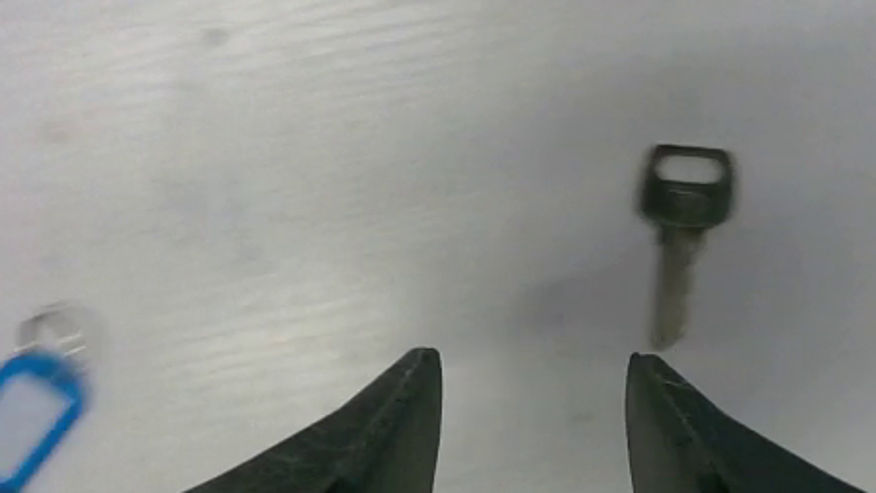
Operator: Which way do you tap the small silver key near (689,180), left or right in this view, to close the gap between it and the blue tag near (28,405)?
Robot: left
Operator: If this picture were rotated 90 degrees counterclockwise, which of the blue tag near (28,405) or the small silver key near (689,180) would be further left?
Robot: the small silver key
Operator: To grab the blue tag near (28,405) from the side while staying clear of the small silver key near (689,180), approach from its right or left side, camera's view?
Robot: left
